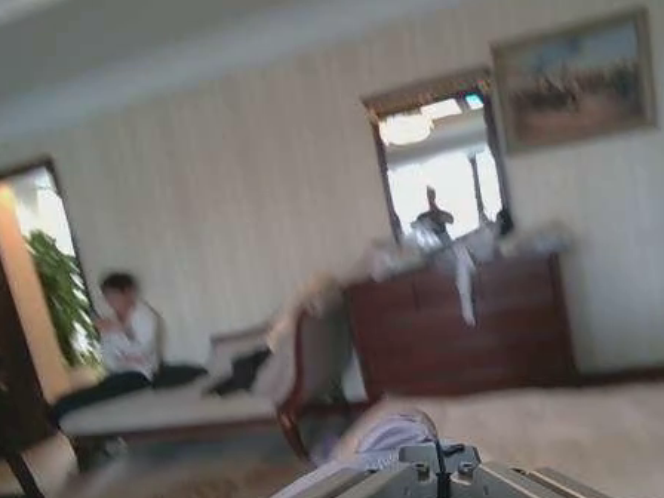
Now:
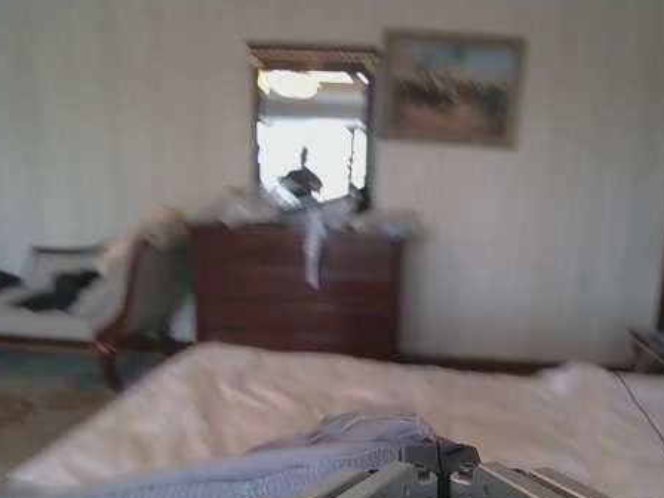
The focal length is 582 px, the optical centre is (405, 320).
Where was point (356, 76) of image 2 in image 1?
[466, 103]
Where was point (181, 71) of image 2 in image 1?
[307, 145]
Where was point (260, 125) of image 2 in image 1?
[389, 173]
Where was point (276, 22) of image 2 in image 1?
[384, 73]
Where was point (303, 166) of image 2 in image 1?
[432, 206]
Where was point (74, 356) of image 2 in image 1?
[262, 431]
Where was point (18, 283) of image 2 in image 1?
[204, 374]
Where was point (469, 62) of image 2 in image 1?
[586, 51]
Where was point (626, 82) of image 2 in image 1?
out of view
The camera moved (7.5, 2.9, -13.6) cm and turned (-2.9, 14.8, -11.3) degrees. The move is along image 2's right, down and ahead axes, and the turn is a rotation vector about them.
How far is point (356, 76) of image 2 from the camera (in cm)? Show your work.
Match in image 1: (466, 103)
Lens distortion: small
Corrected for the turn = (466, 103) rotated by (2.9, -14.8, 11.3) degrees = (361, 71)
Parallax in x = 361 - 356 = 5 px, too small to triangulate
Estimated depth ≈ 335.5 cm
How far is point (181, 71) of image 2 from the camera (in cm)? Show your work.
Match in image 1: (307, 145)
Lens distortion: small
Corrected for the turn = (307, 145) rotated by (2.9, -14.8, 11.3) degrees = (184, 65)
Parallax in y = 65 - 71 = -6 px, too small to triangulate
Estimated depth ≈ 343.7 cm
